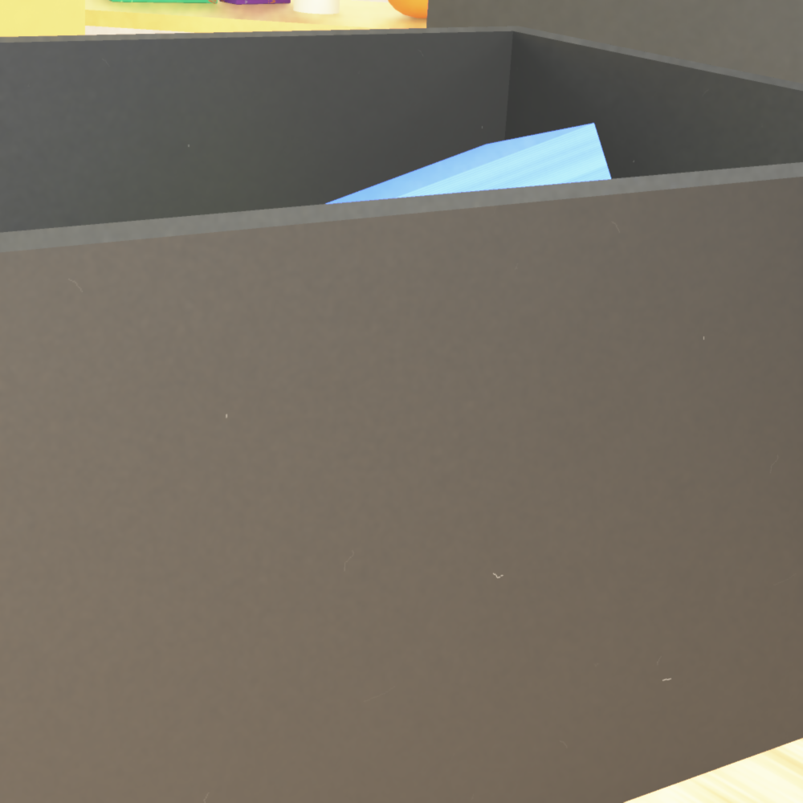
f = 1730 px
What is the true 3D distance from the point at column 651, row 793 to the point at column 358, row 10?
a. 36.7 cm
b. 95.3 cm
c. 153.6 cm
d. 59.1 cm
c. 153.6 cm

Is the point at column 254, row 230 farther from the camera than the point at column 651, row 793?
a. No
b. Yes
a. No

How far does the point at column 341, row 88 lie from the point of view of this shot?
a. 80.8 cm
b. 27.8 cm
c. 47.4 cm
c. 47.4 cm

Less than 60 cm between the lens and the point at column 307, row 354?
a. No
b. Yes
b. Yes

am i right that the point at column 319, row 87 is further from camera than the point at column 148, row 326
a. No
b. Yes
b. Yes

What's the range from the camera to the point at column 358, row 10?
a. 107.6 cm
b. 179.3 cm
b. 179.3 cm

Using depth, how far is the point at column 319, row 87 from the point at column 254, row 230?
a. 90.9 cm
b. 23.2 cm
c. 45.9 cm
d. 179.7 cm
b. 23.2 cm

